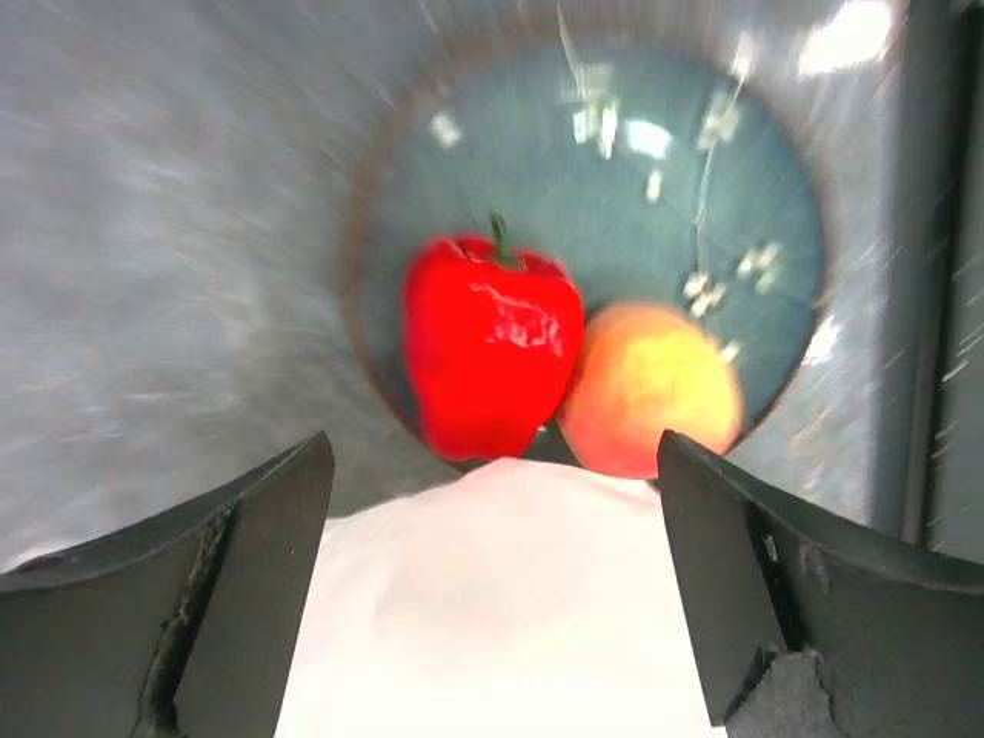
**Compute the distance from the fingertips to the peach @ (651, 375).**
About 10.7 cm

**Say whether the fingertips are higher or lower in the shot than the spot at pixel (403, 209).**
Lower

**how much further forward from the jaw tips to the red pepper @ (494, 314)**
About 7.9 cm

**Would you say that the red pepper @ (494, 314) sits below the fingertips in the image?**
No

